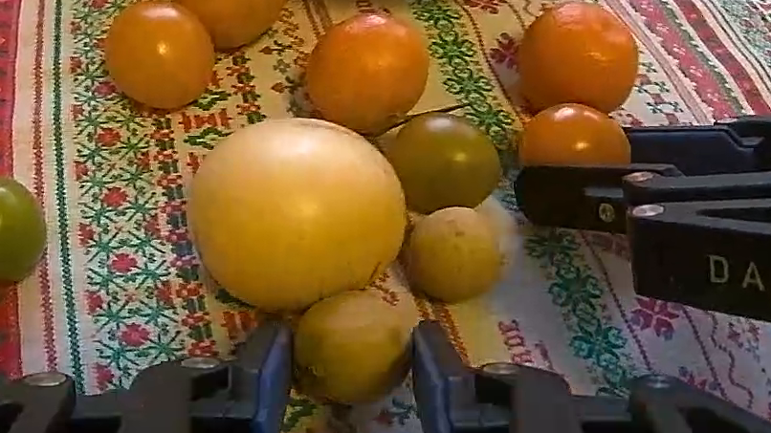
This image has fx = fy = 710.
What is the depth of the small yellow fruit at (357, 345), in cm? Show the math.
Physical size: about 2.5 cm
Endpoints: (357, 291), (357, 404)
Size in pixels = 404 - 291 = 113 px
Distance from the camera = focal length * physical size / size in pixels = 710 * 2.5 / 113 = 15.7 cm
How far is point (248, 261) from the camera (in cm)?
15.9
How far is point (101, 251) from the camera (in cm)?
18.8
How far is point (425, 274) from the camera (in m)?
0.19
